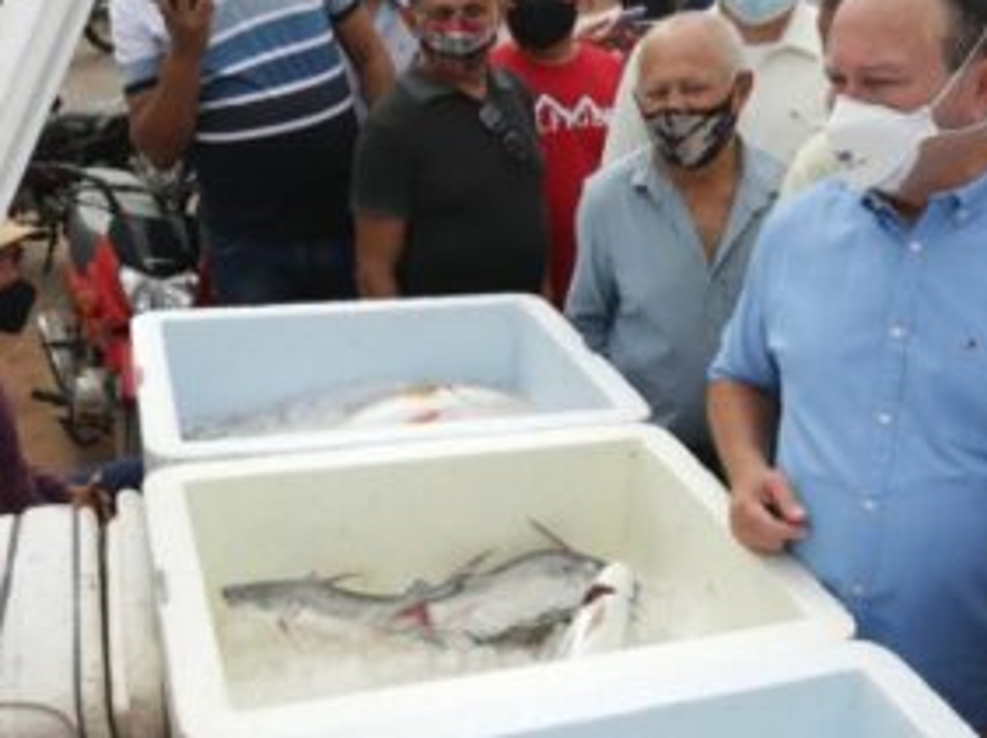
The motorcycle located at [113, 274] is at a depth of 3.22 m.
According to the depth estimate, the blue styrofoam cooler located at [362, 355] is 1.94 m from the camera.
